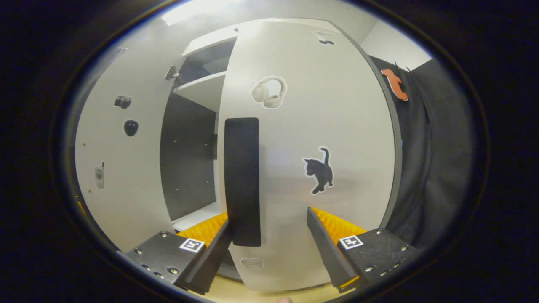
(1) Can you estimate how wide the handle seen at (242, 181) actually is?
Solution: 3 cm or so.
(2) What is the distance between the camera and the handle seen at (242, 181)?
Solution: 12 cm from the camera.
